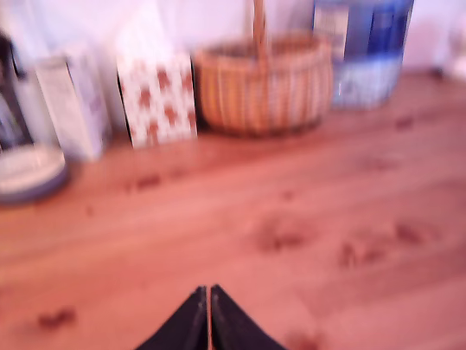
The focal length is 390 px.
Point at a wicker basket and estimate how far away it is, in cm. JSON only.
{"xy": [261, 87], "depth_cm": 56.6}
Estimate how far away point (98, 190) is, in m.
0.546
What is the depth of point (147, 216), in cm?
48.2
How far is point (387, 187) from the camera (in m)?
0.481
